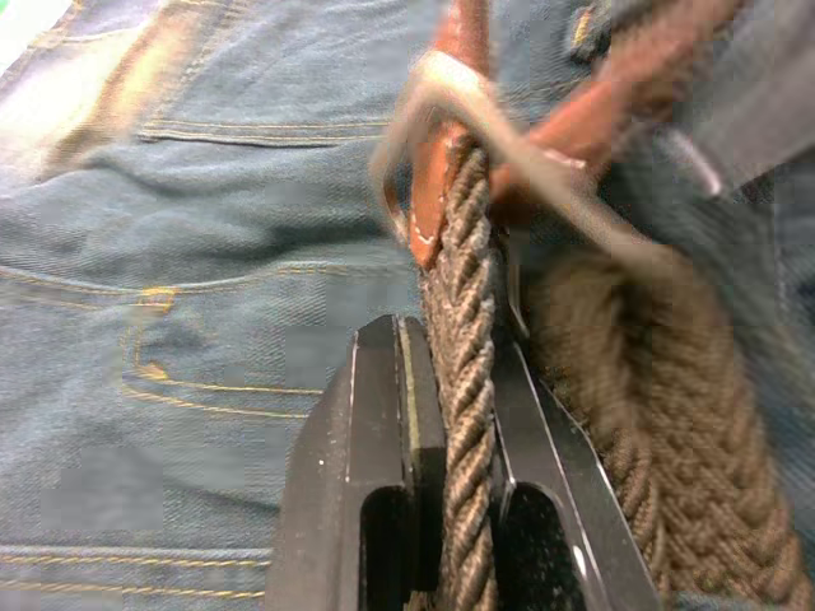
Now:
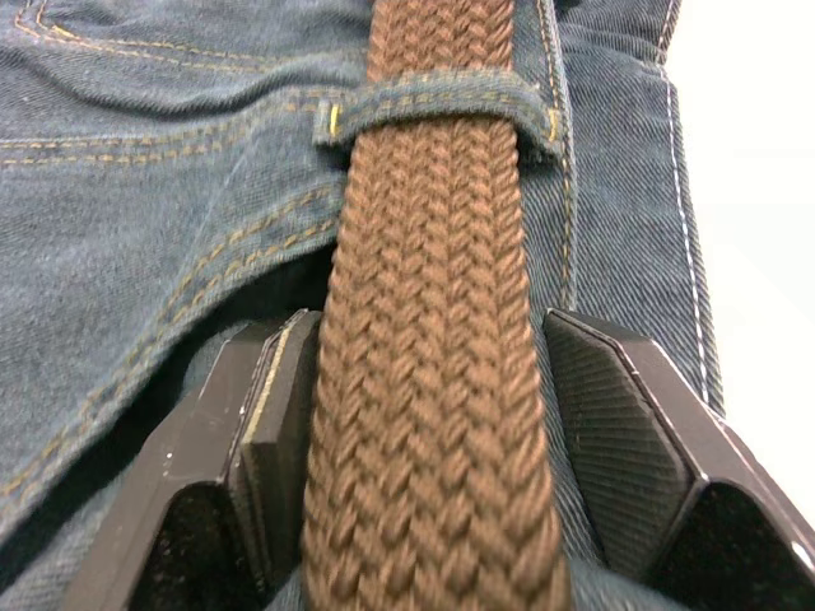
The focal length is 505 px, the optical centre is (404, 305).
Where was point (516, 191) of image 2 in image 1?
moved
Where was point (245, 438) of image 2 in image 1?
on the gripper
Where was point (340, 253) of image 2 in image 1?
moved
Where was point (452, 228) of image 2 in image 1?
moved
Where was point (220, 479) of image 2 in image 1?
on the gripper
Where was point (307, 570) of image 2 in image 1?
on the gripper
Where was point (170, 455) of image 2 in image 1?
on the gripper
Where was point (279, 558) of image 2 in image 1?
on the gripper
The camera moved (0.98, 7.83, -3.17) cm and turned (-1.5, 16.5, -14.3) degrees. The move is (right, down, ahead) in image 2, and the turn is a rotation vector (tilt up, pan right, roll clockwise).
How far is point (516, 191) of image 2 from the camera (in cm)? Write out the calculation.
In image 1: it moved, so can't triangulate
Depth by eye ≈ 8.4 cm
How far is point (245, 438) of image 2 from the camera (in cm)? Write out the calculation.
In image 1: it moves with the camera, so can't triangulate
Depth by eye ≈ 5.7 cm
